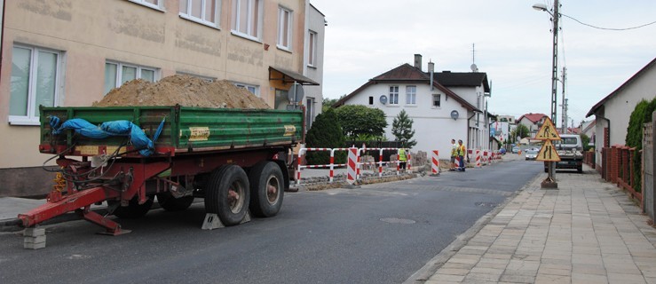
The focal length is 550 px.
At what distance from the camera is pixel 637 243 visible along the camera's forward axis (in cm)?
797

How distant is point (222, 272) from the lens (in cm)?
605

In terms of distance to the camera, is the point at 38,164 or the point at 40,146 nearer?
the point at 40,146

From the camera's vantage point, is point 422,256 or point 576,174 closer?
point 422,256

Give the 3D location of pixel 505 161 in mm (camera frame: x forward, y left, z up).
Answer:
(51219, -16453, -1851)

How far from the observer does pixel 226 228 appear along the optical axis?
882cm

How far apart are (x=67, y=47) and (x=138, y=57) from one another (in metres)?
2.19

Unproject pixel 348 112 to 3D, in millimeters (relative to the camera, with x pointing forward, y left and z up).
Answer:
(40750, -1505, 2193)

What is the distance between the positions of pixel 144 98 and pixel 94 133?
3.41 ft

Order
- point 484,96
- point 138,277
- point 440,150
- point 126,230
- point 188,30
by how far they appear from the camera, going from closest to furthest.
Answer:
1. point 138,277
2. point 126,230
3. point 188,30
4. point 440,150
5. point 484,96

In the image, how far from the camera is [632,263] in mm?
6641

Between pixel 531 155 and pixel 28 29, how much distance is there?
5766 cm

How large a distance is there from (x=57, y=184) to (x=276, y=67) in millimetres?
12726

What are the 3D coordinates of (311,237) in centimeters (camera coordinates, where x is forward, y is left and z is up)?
(830, 25, -143)

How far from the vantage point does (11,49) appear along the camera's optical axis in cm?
1079

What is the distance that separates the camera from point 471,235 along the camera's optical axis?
345 inches

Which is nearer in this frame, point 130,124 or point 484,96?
point 130,124

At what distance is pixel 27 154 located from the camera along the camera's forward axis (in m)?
11.2

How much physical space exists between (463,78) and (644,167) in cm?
4477

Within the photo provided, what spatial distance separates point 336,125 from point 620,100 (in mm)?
12731

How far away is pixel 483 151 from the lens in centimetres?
4238

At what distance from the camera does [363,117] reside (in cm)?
4006

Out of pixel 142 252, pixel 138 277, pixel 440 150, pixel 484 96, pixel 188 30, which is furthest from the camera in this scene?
pixel 484 96
